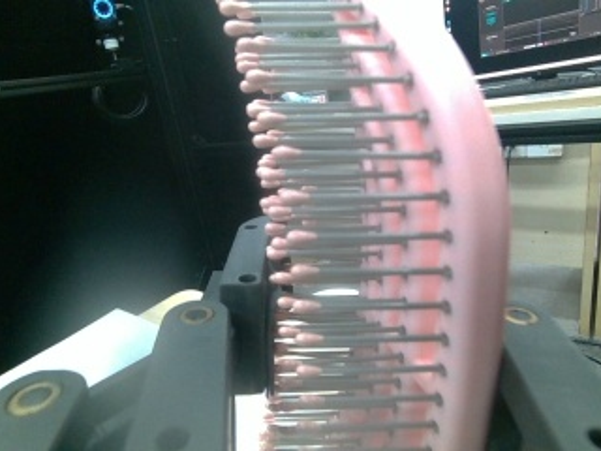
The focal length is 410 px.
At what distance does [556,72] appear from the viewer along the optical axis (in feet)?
4.36

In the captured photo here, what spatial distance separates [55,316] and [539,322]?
1460mm

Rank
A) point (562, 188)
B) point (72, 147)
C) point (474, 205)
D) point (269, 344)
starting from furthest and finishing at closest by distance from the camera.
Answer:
point (72, 147), point (562, 188), point (269, 344), point (474, 205)

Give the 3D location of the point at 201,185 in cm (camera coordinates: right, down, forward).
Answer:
(-34.4, -14.1, 142.2)

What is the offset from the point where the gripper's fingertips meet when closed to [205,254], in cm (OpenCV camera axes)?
(-35.2, 10.0, 137.0)

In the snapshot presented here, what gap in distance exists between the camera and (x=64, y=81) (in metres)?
1.21

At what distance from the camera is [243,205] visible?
1348mm

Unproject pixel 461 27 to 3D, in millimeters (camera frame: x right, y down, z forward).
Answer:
(574, -709, 1455)

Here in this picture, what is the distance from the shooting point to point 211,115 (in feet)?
4.36

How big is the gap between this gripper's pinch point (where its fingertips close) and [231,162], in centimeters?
123.6

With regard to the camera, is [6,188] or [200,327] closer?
[200,327]

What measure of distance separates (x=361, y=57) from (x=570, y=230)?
1.32m

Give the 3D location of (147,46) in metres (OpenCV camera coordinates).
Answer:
(-0.496, -0.581, 1.309)

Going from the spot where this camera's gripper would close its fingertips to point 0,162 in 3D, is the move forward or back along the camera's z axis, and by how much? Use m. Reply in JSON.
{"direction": "forward", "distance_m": 0.996}

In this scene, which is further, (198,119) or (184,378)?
(198,119)

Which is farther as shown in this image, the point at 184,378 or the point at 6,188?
the point at 6,188

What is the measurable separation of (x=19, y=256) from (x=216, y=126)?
27.49 inches

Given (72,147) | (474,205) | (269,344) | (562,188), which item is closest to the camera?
(474,205)

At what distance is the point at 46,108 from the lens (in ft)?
3.90

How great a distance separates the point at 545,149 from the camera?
1098mm

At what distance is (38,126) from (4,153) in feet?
0.40

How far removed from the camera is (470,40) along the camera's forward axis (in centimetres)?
144.8

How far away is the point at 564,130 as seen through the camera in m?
0.76

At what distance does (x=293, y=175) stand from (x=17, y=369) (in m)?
0.50

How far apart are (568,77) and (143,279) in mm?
1574

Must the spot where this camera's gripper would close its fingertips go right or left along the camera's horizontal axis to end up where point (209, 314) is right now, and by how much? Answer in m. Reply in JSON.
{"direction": "left", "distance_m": 0.024}

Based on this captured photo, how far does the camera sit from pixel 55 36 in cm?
120.2
